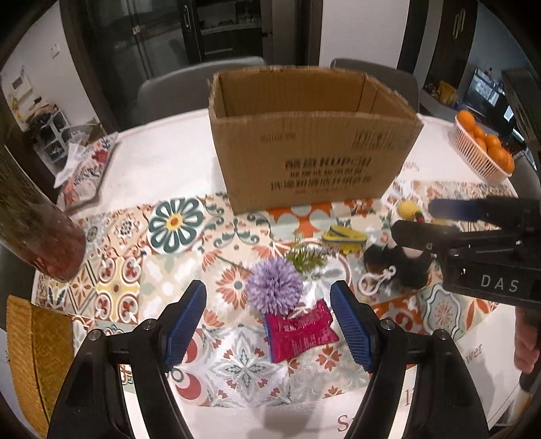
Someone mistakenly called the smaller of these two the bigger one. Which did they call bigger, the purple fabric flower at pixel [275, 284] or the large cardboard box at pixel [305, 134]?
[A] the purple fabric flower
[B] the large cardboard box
[A]
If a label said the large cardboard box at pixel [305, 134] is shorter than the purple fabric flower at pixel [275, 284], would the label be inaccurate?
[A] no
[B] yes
[B]
